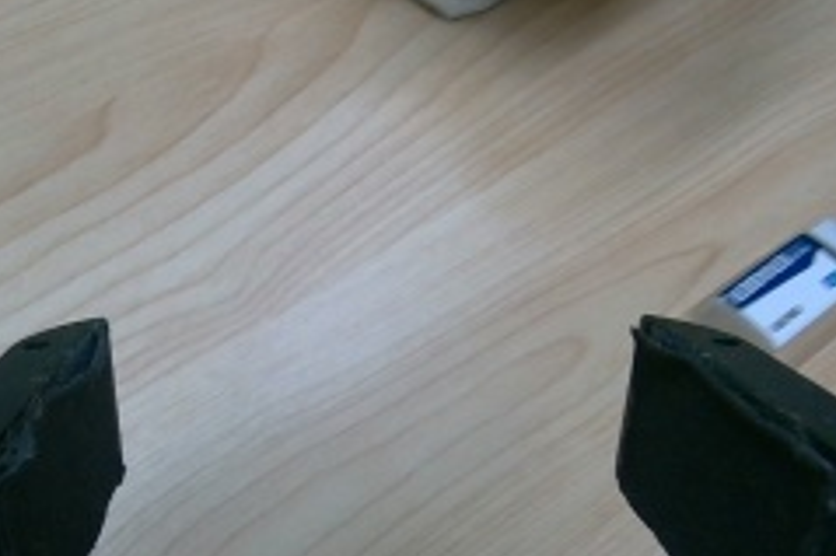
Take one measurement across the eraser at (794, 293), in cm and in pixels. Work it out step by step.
Actual size ≈ 1.8 cm
Edge pixels: (766, 260), (818, 321)
Apparent size = √((818 − 766)² + (321 − 260)²) = 80 px
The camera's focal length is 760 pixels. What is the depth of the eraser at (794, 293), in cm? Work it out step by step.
Depth = focal length × actual size / apparent size = 760 × 1.8 / 80 = 17.1 cm
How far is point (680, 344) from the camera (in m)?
0.095
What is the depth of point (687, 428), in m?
0.091
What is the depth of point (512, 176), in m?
0.200
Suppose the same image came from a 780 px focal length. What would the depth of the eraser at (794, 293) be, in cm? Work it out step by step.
Depth = focal length × actual size / apparent size = 780 × 1.8 / 80 = 17.6 cm
